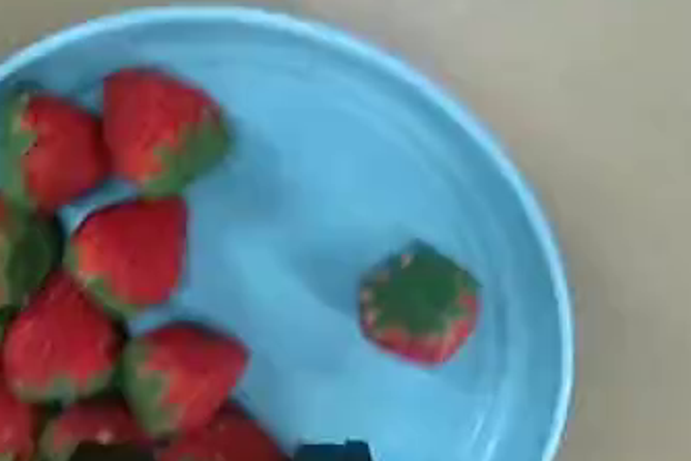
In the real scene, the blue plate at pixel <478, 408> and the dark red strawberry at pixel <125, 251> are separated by 4.5in, point to point.
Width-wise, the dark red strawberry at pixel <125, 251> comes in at 1.2in.
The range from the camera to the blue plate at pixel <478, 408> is 9.4in.
